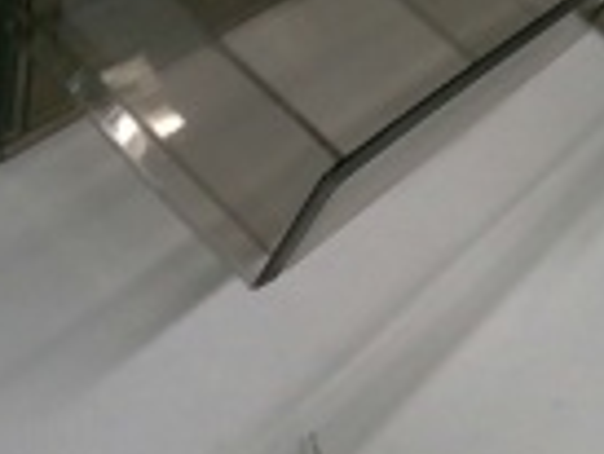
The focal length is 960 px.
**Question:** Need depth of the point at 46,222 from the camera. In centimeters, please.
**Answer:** 19.0

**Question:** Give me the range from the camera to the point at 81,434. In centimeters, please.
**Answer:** 16.7

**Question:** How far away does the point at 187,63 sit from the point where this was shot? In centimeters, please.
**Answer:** 14.3

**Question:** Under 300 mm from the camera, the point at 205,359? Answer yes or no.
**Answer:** yes

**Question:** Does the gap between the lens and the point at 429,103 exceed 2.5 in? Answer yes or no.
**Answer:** yes

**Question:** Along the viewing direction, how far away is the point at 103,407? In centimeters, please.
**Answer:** 17.2

